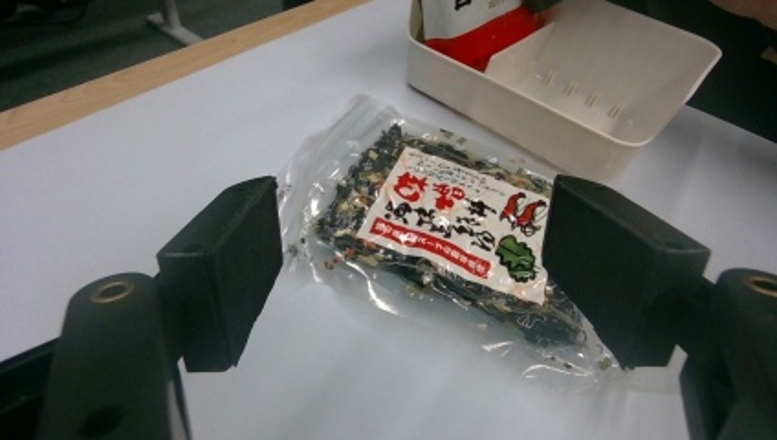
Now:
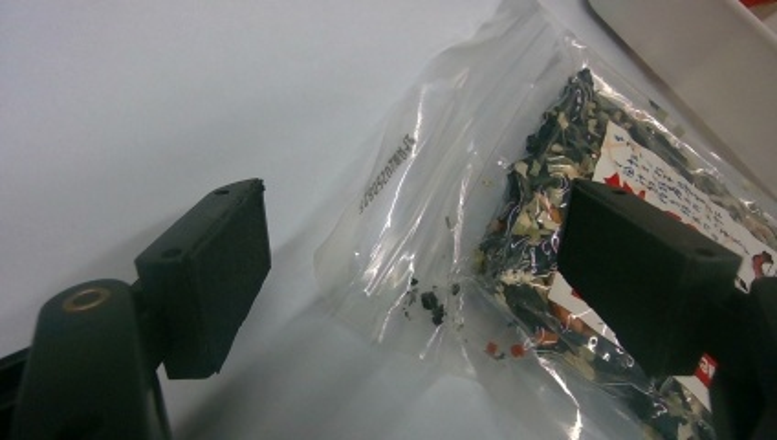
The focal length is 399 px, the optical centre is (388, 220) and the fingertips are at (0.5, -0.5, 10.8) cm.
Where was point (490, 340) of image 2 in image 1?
[324, 260]
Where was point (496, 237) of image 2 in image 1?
[326, 216]
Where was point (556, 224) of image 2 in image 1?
[364, 204]
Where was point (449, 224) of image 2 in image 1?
[303, 215]
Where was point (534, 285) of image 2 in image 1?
[349, 233]
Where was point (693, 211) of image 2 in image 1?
[460, 180]
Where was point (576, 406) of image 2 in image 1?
[367, 278]
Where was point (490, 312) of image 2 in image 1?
[323, 248]
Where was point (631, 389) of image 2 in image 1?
[397, 266]
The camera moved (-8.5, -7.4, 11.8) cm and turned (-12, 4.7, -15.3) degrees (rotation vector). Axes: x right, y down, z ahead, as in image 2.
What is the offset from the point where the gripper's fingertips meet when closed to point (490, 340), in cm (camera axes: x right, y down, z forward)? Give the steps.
In image 1: (324, 260)
Lens distortion: small
Without the rotation = (324, 260) rotated by (12, -4.7, 15.3) degrees = (292, 154)
Disparity in x = 292 − 490 = -198 px
Pixels from centre = 292 − 388 = -96 px
Depth = (focal length × move right − pixels from centre × move ahead) ÷ disparity = (399 × (-8.5) − (-96) × 11.8) ÷ (-198) = (-3391.5 − (-1132.8)) ÷ (-198) = -2258.7 ÷ (-198) = 11.4 cm
Right of the camera = (x − centre x) × depth ÷ focal length = (490 − 388) × 11.4 ÷ 399 = 2.9 cm
Down from the camera = (y − centre y) × depth ÷ focal length = (340 − 220) × 11.4 ÷ 399 = 3.4 cm
From the fingertips = (right, down, depth) − fingertips = (2.9, 3.4, 11.4) − (0.5, -0.5, 10.8) = (2.4, 3.9, 0.6) cm
Would closing now pinch that exact spot? no
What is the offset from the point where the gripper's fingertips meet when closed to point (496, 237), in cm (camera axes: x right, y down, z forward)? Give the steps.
In image 1: (326, 216)
Lens distortion: small
Without the rotation = (326, 216) rotated by (12, -4.7, 15.3) degrees = (305, 109)
Disparity in x = 305 − 496 = -191 px
Pixels from centre = 305 − 388 = -83 px
Depth = (focal length × move right − pixels from centre × move ahead) ÷ disparity = (399 × (-8.5) − (-83) × 11.8) ÷ (-191) = (-3391.5 − (-979.4)) ÷ (-191) = -2412.1 ÷ (-191) = 12.6 cm
Right of the camera = (x − centre x) × depth ÷ focal length = (496 − 388) × 12.6 ÷ 399 = 3.4 cm
Down from the camera = (y − centre y) × depth ÷ focal length = (237 − 220) × 12.6 ÷ 399 = 0.5 cm
From the fingertips = (right, down, depth) − fingertips = (3.4, 0.5, 12.6) − (0.5, -0.5, 10.8) = (2.9, 1.0, 1.8) cm
Would closing now pinch that exact spot? maybe
